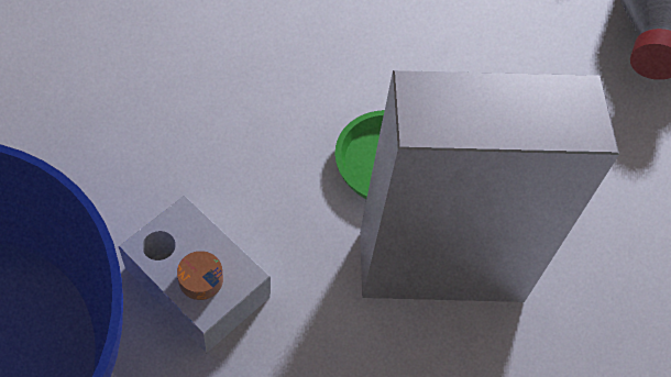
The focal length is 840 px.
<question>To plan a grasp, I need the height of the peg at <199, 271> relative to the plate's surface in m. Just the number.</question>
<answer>0.01</answer>
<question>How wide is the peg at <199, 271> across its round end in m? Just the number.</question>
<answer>0.02</answer>
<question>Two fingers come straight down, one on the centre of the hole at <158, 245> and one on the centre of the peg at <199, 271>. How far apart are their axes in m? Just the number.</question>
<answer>0.03</answer>
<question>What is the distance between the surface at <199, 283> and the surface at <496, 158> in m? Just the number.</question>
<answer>0.16</answer>
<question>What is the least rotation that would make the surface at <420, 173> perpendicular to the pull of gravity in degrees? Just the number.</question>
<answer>90</answer>
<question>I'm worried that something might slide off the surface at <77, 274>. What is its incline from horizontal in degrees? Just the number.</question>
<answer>66</answer>
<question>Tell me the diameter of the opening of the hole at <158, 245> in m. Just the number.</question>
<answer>0.02</answer>
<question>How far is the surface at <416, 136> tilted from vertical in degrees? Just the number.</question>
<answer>90</answer>
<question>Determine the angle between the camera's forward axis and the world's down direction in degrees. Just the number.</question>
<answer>32</answer>
